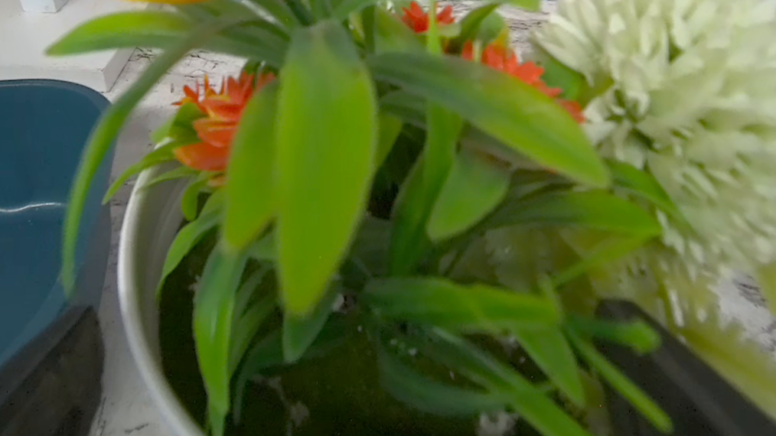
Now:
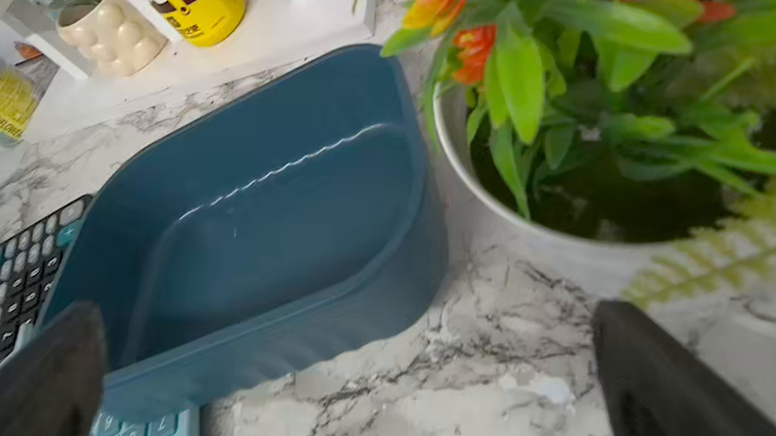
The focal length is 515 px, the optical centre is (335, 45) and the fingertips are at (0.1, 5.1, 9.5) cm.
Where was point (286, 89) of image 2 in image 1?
out of view
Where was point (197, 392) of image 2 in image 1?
out of view
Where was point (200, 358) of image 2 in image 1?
out of view
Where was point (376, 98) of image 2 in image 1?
[69, 164]
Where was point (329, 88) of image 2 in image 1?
[4, 126]
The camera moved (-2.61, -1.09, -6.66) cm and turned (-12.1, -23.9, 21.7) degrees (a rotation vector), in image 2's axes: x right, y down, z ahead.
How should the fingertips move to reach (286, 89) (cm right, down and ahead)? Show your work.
Same point in image 1: out of view, so can't triangulate
Depth by eye ≈ 35.7 cm
Right of the camera ≈ -3.4 cm
Down from the camera ≈ 2.9 cm
Offset = (right, down, depth) − fingertips = (-3.4, 2.9, 35.7) − (0.1, 5.1, 9.5) = (-3.5, -2.2, 26.2) cm
Would the fingertips close on that exact spot? no
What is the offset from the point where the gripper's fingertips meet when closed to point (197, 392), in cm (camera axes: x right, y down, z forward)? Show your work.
Same point in image 1: out of view, so can't triangulate
Depth by eye ≈ 26.5 cm
Right of the camera ≈ -7.1 cm
Down from the camera ≈ 16.7 cm
Offset = (right, down, depth) − fingertips = (-7.1, 16.7, 26.5) − (0.1, 5.1, 9.5) = (-7.2, 11.6, 17.0) cm
Would the fingertips close on that exact spot? no
